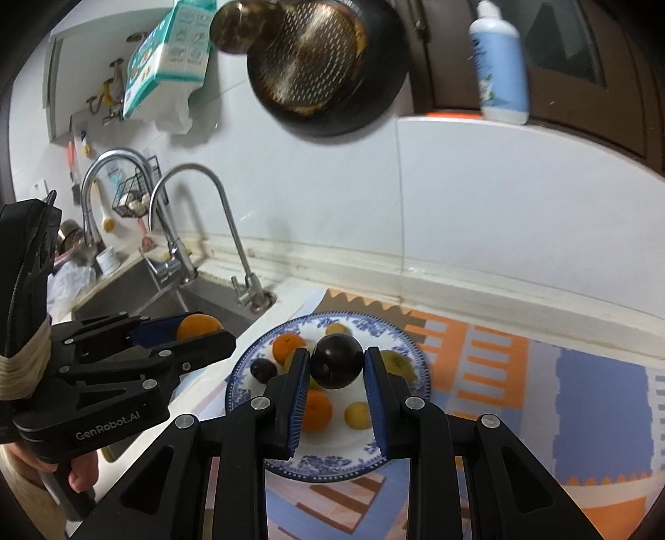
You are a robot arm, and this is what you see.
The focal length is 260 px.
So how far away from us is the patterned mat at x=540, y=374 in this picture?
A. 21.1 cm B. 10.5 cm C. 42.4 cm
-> A.
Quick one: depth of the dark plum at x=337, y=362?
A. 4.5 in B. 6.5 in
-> A.
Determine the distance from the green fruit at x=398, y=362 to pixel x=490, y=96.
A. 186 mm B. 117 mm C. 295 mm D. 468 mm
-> C.
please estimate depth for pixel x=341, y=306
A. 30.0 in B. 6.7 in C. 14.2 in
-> C.
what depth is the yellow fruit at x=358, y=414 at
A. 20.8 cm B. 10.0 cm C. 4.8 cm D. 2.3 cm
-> A.
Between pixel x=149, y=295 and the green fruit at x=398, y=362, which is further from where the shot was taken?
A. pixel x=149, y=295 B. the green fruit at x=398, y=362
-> A.
